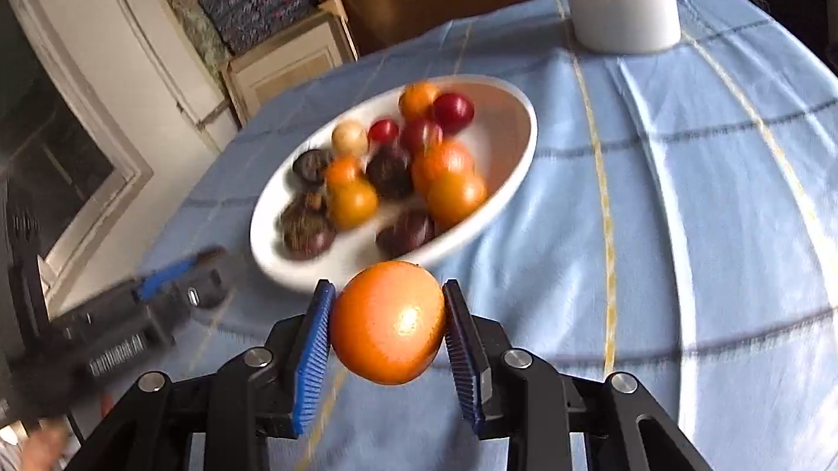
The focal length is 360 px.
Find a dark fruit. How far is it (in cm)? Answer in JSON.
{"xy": [414, 229], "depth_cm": 22.0}
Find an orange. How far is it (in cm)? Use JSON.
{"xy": [388, 316], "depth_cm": 10.0}
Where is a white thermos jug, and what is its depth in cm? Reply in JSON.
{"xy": [627, 0], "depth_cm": 26.6}
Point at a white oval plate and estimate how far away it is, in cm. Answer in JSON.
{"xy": [499, 138], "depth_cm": 28.2}
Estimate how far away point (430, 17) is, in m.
1.103
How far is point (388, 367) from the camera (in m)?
0.096
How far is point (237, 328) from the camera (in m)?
0.277
